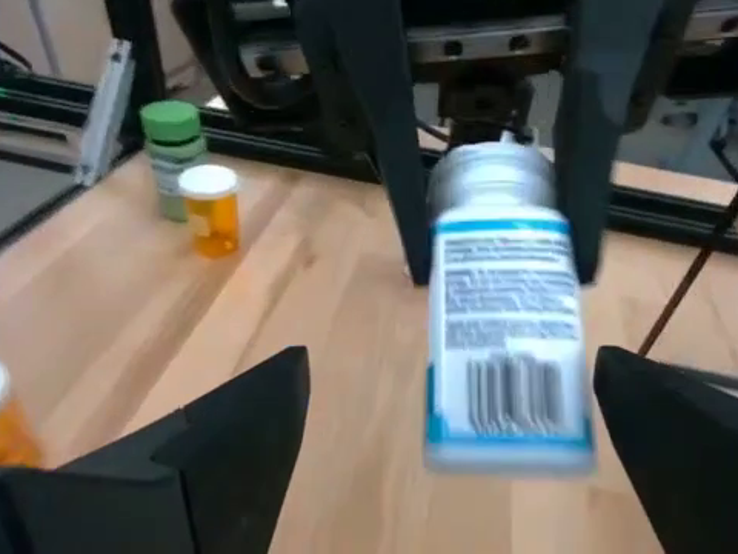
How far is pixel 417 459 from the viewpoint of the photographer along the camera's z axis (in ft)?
0.982

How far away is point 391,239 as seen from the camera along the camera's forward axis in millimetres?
471

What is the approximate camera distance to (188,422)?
7.1 centimetres

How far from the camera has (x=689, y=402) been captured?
7.2cm

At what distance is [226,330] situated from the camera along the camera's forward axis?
1.217 feet

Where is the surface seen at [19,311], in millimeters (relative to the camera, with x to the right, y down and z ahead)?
(-249, 25, 371)

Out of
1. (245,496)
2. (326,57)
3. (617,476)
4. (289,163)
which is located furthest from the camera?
(289,163)

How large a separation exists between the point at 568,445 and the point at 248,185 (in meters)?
0.477

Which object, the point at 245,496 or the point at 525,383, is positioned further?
the point at 525,383

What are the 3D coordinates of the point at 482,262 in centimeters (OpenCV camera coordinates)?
(2.6, -0.3, 11.1)

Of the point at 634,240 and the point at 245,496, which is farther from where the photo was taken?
the point at 634,240

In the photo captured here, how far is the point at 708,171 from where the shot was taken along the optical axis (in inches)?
99.37

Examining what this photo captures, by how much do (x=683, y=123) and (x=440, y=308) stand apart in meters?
3.653

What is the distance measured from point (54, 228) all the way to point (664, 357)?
1.712ft

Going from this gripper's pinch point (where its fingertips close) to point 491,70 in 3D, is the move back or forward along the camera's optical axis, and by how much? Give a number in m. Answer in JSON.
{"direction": "forward", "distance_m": 0.061}

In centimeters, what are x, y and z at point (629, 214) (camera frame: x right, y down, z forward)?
(27.8, -6.6, 50.9)

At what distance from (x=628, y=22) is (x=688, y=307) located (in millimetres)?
387

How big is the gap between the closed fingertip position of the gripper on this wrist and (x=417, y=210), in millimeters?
40

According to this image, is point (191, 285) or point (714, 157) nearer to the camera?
point (191, 285)

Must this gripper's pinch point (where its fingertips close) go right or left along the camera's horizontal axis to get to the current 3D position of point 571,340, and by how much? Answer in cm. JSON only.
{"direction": "right", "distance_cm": 2.4}

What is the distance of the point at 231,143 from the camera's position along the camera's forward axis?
1.853ft

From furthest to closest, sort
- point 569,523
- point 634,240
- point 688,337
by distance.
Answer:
point 634,240
point 688,337
point 569,523

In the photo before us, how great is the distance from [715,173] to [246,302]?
293.3 cm

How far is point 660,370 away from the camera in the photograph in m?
0.086

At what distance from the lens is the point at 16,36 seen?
71.42 inches

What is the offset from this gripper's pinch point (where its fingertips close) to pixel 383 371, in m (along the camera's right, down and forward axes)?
(-0.007, 0.047, 0.241)

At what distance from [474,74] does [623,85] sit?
0.198 ft
